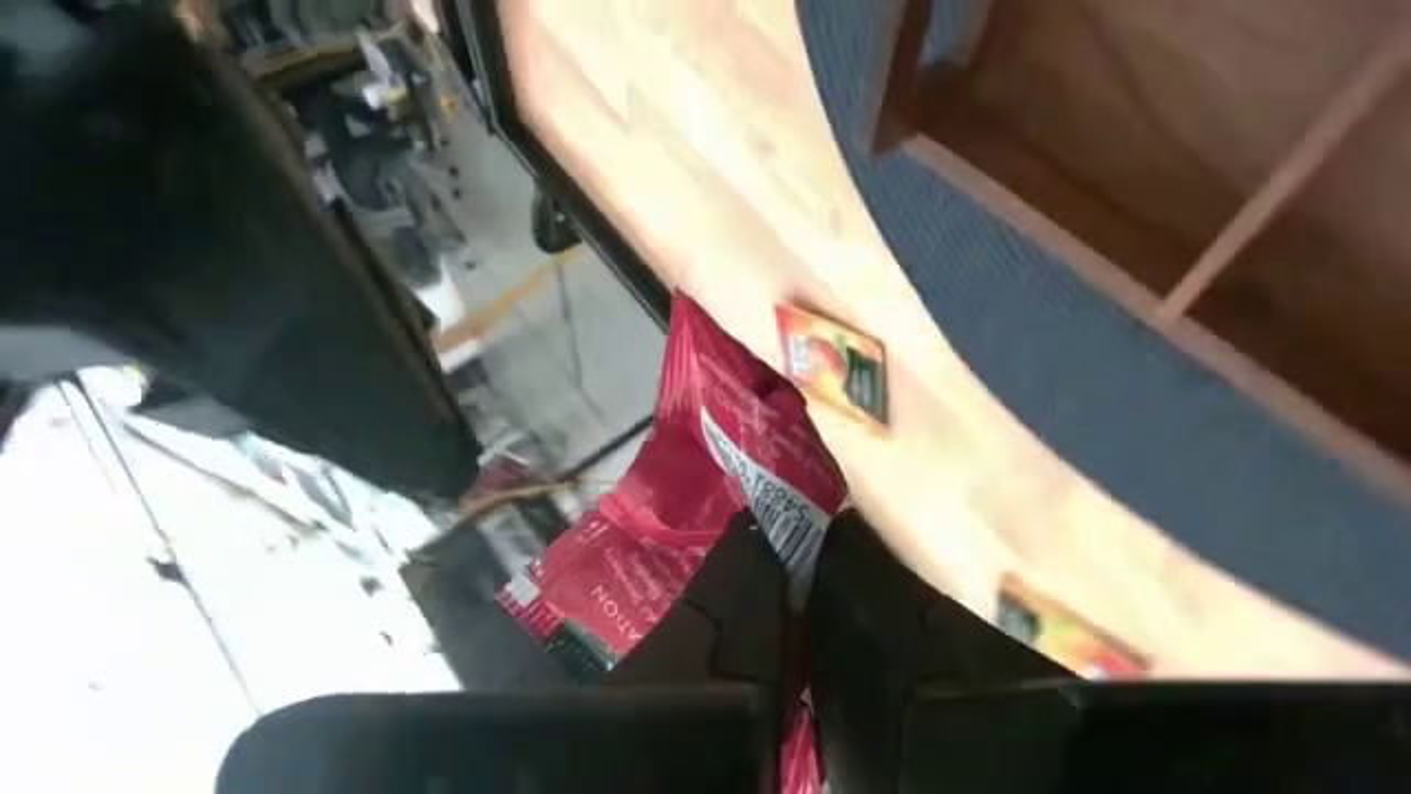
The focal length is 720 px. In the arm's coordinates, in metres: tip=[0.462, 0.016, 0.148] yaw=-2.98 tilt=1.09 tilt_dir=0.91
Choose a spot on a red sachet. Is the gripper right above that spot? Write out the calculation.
Red sachet: at (711, 490)
Going straight down, the gripper lands at: (1274, 183)
Gap right in the image ≈ -0.015 m
Gap up in the image ≈ -0.011 m
Image right, in the arm's axes = (cos(yaw), sin(yaw)) = (cos(-2.98), sin(-2.98)) = (-0.987, -0.161)
Image up, in the arm's axes = (-sin(yaw), cos(yaw)) = (0.161, -0.987)
Move = gap right · image right + gap up · image up = -0.015 · (-0.987, -0.161) + (-0.011) · (0.161, -0.987) = (0.013, 0.013) m
New position = tip + move = (0.462, 0.016) + (0.013, 0.013) = (0.475, 0.029) m
Length of the move = √(0.013² + 0.013²) = 0.018 m
Lined up (within 0.02 m)? 0.018 < 0.02, so yes
